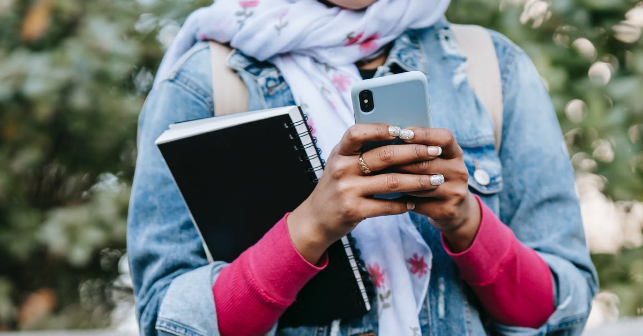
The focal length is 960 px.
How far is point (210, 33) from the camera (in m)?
1.192
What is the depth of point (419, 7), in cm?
120.5
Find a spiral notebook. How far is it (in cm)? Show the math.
Position in the image: (258, 196)
Opposite edges: (198, 121), (356, 316)
Size in pixels = √((356 − 198)² + (316 − 121)²) = 251 px
Actual size ≈ 28.8 cm
Depth = focal length × actual size ÷ size in pixels = 960 × 28.8 ÷ 251 = 110.2 cm
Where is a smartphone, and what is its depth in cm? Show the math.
Position in the image: (391, 105)
Opposite edges: (375, 195), (405, 72)
Size in pixels = √((405 − 375)² + (195 − 72)²) = 127 px
Actual size ≈ 13.6 cm
Depth = focal length × actual size ÷ size in pixels = 960 × 13.6 ÷ 127 = 102.8 cm
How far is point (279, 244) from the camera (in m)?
1.067
